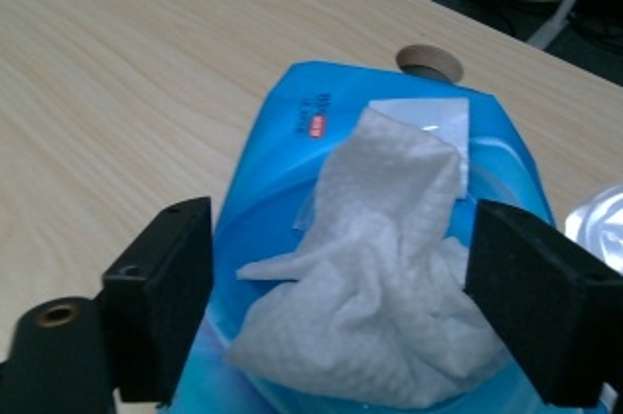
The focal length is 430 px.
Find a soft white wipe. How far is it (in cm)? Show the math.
Pixel: (371, 334)
Endpoints: (357, 399), (405, 125)
Size in the image = √((405 - 357)² + (399 - 125)²) = 278 px
Real size ≈ 6.8 cm
Distance = focal length × real size / size in the image = 430 × 6.8 / 278 = 10.5 cm
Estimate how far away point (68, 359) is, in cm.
5.5
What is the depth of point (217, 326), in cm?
13.2
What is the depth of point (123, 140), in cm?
24.0
